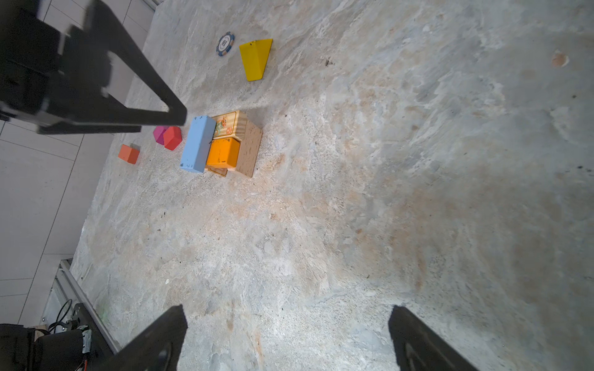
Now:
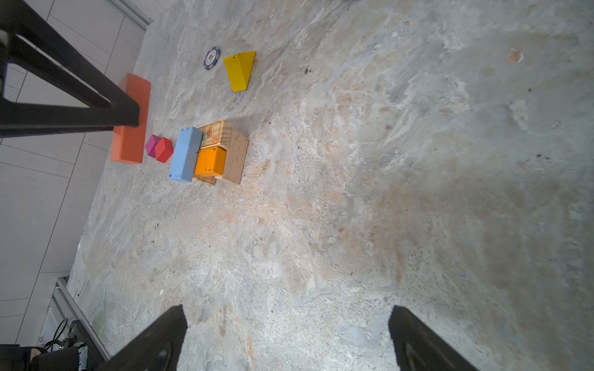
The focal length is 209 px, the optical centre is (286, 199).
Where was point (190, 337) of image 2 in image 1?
[196, 328]
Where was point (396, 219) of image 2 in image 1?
[419, 224]
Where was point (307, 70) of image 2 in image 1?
[328, 62]
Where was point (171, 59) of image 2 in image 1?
[181, 43]
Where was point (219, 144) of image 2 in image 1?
[234, 135]
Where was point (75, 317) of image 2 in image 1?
[79, 300]
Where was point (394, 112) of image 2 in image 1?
[421, 112]
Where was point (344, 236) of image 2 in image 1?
[362, 237]
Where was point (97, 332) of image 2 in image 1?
[101, 316]
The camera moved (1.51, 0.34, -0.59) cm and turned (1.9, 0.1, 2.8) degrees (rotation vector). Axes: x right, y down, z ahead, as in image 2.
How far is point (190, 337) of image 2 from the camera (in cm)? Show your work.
Match in image 1: (196, 328)
Lens distortion: small, but non-square pixels can throw off triangulation
Depth ~ 26.1 cm
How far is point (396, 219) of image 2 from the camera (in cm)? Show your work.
Match in image 1: (419, 224)
Lens distortion: small
Corrected for the turn = (419, 224) rotated by (-1.9, -0.1, -2.8) degrees = (420, 224)
Disparity in x = 420 - 396 = 24 px
Pixels from centre = 420 - 286 = 134 px
Depth = (focal length * move right - pixels from centre * move ahead) / disparity = (209 * 1.51 - 134 * (-0.59)) / 24 = (315.59 - (-79.06)) / 24 = 394.65 / 24 = 16.4 cm
